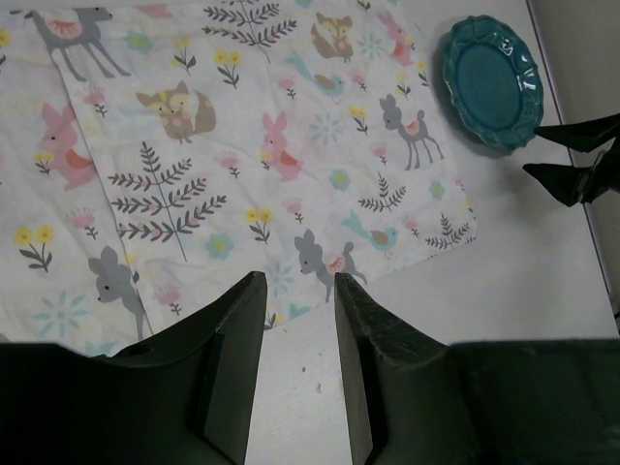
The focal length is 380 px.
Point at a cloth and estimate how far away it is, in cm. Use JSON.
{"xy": [242, 136], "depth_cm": 39.7}
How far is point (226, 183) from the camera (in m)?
0.385
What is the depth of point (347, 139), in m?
0.451
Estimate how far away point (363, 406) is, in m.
0.073
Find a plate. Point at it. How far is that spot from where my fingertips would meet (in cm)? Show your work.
Where the fingertips would meet: pixel (297, 279), depth ≈ 14.9 cm
Plate: pixel (491, 77), depth ≈ 56.8 cm
Ahead = object depth - fingertip depth = 56.8 - 14.9 = 41.9 cm
Right of the fingertips ≈ 27.6 cm
Down from the fingertips ≈ -25.8 cm
Total distance = √(ahead² + right² + down²) = √(41.9² + 27.6² + (-25.8)²) = 56.4 cm
